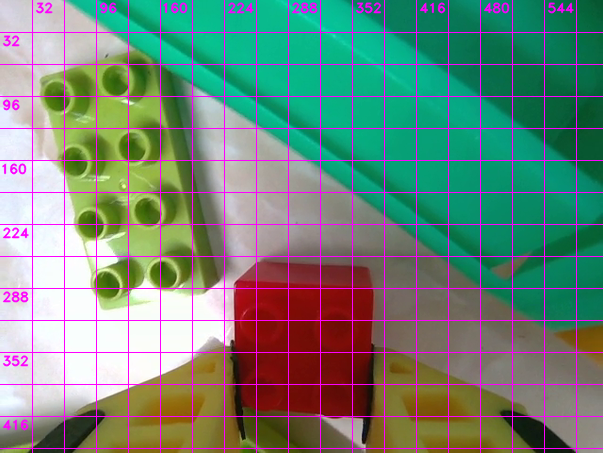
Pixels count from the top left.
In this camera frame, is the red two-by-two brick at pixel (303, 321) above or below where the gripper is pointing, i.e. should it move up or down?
up
